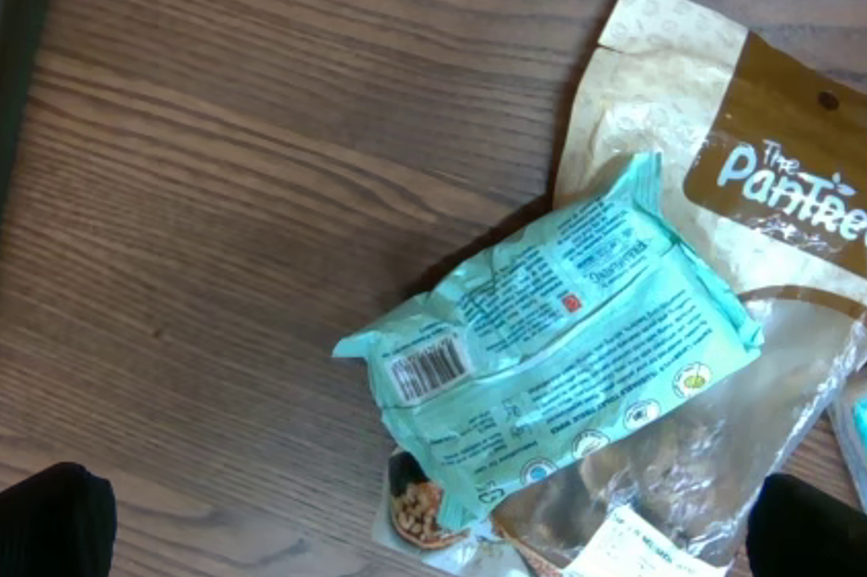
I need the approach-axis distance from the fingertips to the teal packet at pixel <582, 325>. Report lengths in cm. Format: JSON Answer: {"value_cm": 11.4}
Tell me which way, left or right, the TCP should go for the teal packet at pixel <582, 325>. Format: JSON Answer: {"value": "right"}
